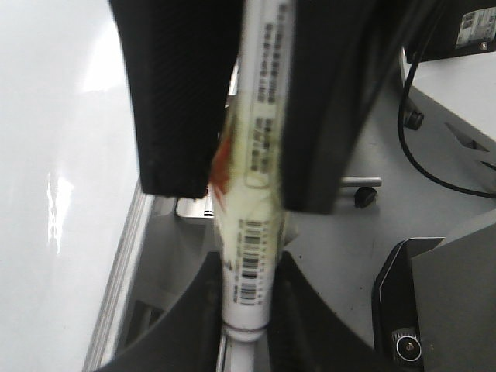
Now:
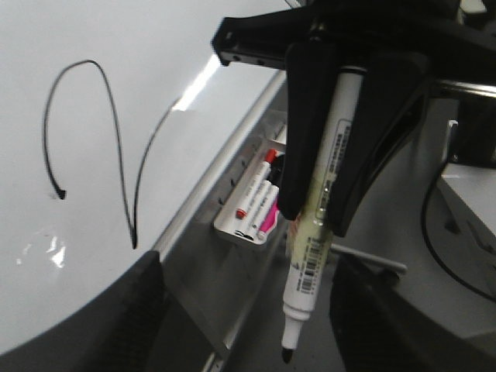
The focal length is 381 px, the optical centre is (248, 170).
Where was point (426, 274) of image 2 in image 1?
[400, 179]
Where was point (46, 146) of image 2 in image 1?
out of view
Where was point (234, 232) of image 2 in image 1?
[202, 213]
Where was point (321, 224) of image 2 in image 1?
moved
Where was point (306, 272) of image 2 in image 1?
moved
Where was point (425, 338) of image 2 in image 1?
on the gripper
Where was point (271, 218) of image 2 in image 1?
hidden
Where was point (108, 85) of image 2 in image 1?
out of view
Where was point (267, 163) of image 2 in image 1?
hidden
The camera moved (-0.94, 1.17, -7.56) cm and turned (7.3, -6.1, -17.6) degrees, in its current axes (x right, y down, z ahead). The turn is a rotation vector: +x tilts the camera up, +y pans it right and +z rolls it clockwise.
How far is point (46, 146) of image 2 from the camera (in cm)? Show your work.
In image 1: out of view, so can't triangulate
Depth by eye ≈ 35.0 cm
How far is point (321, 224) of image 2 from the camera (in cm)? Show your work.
In image 1: it moved, so can't triangulate
Depth by eye ≈ 16.0 cm
